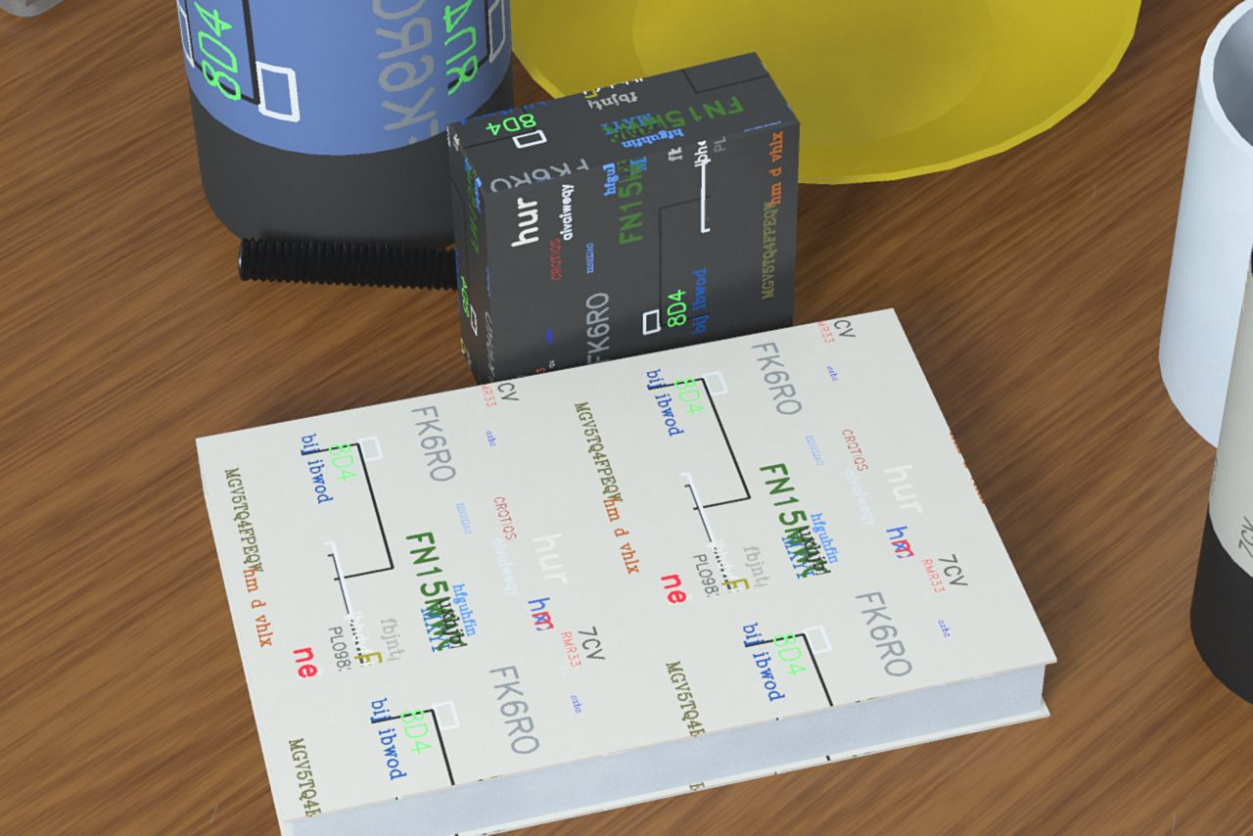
What depth does the camera see the box at (626, 220) at in mm?

Somewhere near 781 millimetres.

How far into the scene is the spot at pixel (349, 609), counting from the camera in mm?

Estimated at 745 millimetres.

What distance is the book at (614, 584) from the camera at in mm?

Around 749 millimetres.

Estimate the distance that separates the spot at pixel (824, 91) and the box at (626, 220). Use mm.

Just about 142 millimetres.

So how far away from us is the spot at pixel (447, 242) in this picture in mm?

It's 864 millimetres away.

What's the camera's distance to the spot at pixel (726, 348) in mm?

Around 806 millimetres.

What distance is the spot at pixel (824, 91) from the camera at in mm?

It's about 904 millimetres away.

Give the depth of the spot at pixel (322, 71) relative to the camera. Use mm.

811 millimetres, roughly.

